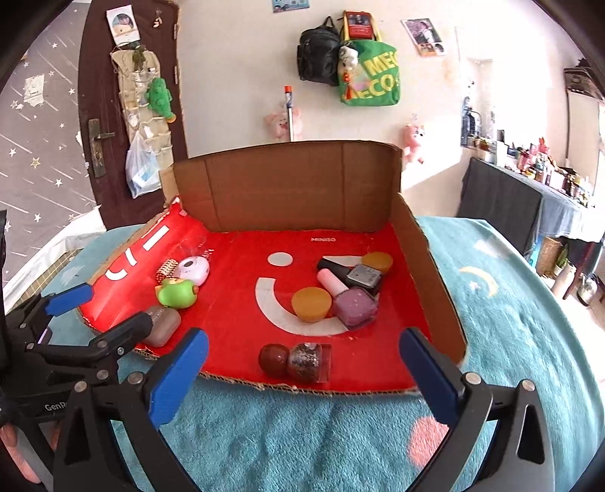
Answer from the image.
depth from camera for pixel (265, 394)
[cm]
16.0 cm

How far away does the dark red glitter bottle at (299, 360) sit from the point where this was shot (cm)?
15.8 cm

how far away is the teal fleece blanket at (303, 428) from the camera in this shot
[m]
0.136 m

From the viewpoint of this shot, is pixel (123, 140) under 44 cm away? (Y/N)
N

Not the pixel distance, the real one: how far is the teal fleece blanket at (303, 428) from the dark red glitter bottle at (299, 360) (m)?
0.053 m

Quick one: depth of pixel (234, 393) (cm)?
16.0 cm

